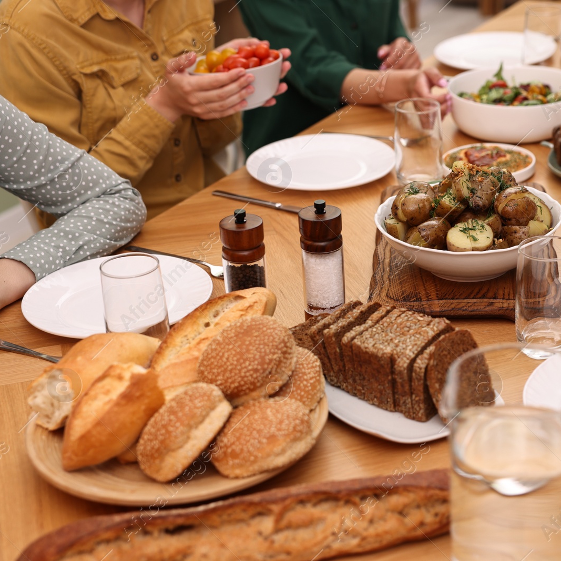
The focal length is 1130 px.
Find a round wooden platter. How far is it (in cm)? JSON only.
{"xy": [134, 479], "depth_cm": 115.4}
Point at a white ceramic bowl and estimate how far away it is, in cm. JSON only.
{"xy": [462, 259], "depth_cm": 141.6}
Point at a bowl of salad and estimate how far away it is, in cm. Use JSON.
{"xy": [514, 102], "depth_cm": 197.8}
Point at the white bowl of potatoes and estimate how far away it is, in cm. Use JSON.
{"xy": [467, 223], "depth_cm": 143.9}
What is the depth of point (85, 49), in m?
1.937
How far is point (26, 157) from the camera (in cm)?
164.6
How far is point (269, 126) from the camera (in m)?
2.557
